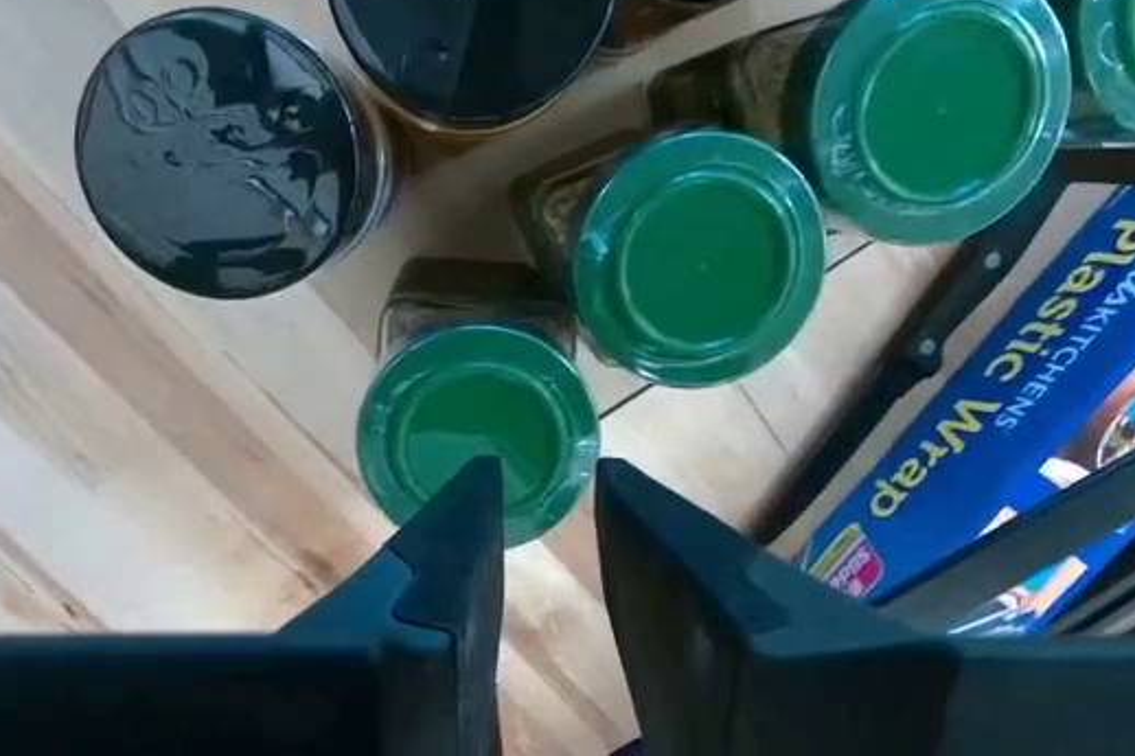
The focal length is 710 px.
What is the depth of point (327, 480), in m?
0.29
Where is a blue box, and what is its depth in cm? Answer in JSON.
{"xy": [1000, 461], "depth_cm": 25.6}
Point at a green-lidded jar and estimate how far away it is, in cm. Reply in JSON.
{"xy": [474, 432], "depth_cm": 12.8}
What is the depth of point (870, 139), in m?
0.12
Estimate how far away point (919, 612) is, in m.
0.17
